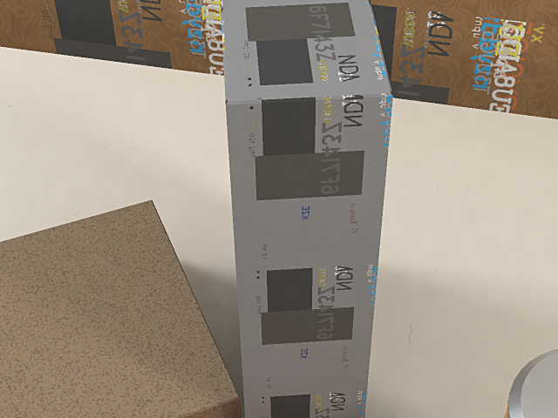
Query: Depth ordering question: pixel (61, 404) in front of pixel (344, 249) relative to the camera? Return a boolean.
Result: False
Query: Estimate the distance that separates pixel (61, 404) and pixel (344, 249). [cm] Round it.
Result: 17
Query: How far does the camera sit from pixel (180, 325), in cm? Round it.
Result: 51
Query: Depth ordering question: pixel (29, 339) in front of pixel (361, 50) relative to the camera? Return a boolean.
Result: False
Query: How far into the scene is pixel (282, 368), counting from the camera, in cm? Round it.
Result: 44
Query: distance camera pixel (515, 411)
[cm] Round it.
Result: 38
Query: Distance of pixel (29, 339) relative to pixel (282, 368), in cm? Round it.
Result: 14
